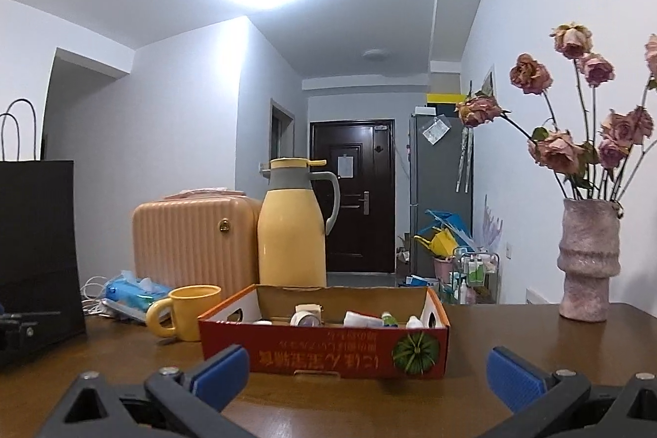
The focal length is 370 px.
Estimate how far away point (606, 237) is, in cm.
58.4
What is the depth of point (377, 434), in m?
0.33
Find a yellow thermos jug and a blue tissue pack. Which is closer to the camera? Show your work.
Yellow thermos jug: at (294, 228), depth: about 68.8 cm
Blue tissue pack: at (134, 292), depth: about 60.4 cm
Compare the depths: 60.4 < 68.8
Closer to the camera: blue tissue pack
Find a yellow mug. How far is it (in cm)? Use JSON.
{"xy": [186, 311], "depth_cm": 53.8}
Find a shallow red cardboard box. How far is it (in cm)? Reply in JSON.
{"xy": [329, 353], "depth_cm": 43.9}
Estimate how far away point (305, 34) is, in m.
3.16
